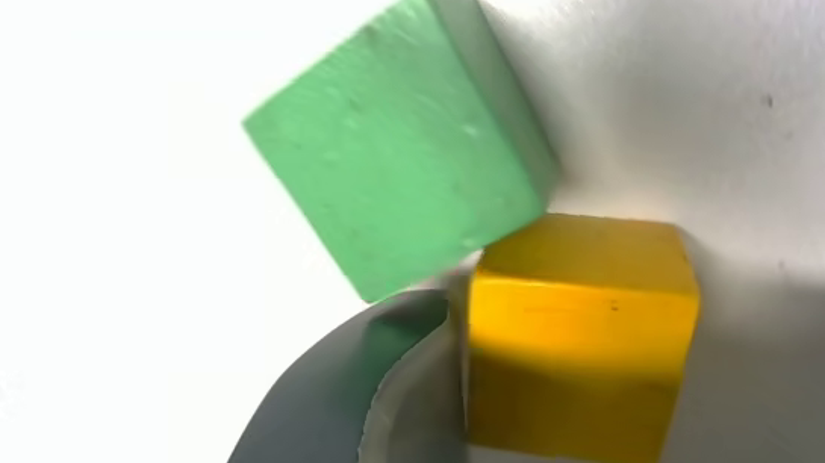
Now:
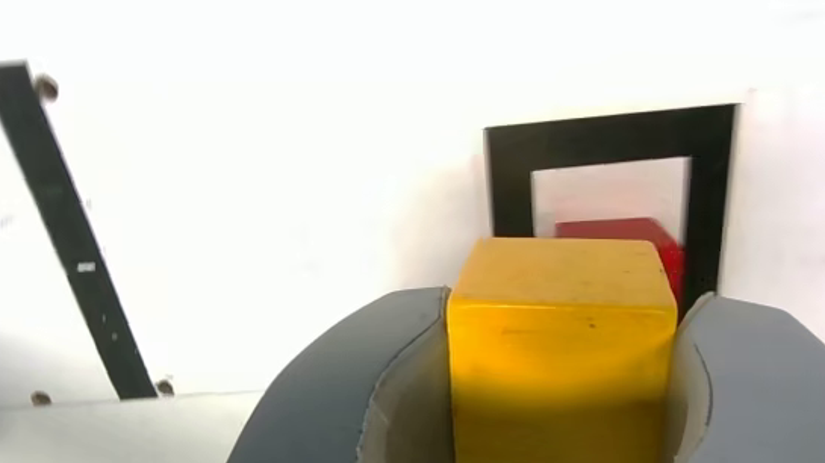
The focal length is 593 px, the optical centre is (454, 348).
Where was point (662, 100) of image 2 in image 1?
out of view
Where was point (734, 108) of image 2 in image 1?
out of view
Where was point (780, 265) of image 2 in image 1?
out of view
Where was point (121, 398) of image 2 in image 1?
out of view
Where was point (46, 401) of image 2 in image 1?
out of view
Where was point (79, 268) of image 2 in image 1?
out of view
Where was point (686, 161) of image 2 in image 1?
out of view
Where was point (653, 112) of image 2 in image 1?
out of view
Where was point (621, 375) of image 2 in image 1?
moved
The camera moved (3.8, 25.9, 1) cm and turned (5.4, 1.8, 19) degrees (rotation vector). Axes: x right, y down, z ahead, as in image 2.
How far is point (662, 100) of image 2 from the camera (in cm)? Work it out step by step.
Match in image 1: out of view, so can't triangulate
Depth by eye ≈ 22.4 cm
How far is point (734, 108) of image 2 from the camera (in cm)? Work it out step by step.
Match in image 1: out of view, so can't triangulate
Depth by eye ≈ 22.5 cm
